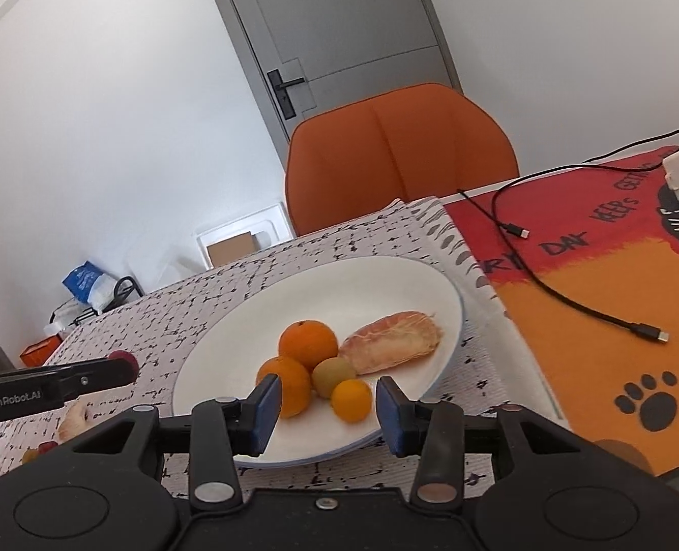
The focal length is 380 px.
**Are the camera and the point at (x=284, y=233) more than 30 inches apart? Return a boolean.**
True

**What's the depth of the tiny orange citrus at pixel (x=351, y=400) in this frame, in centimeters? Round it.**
20 centimeters.

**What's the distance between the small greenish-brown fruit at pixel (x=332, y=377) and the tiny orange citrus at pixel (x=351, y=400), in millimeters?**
26 millimeters.

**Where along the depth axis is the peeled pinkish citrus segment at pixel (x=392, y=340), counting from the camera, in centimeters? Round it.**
24 centimeters.

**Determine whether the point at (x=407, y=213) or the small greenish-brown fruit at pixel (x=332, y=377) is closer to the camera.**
The small greenish-brown fruit at pixel (x=332, y=377).

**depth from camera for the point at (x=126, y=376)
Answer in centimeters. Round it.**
20 centimeters.

